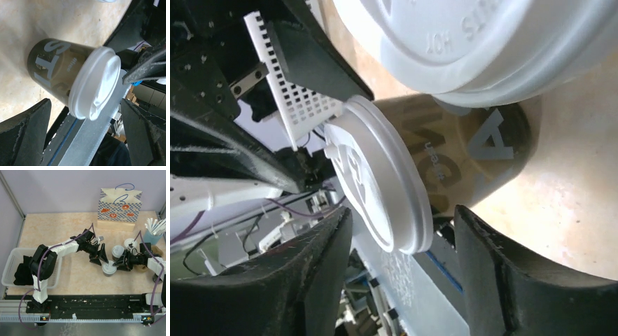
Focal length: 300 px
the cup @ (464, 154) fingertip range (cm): 4.1
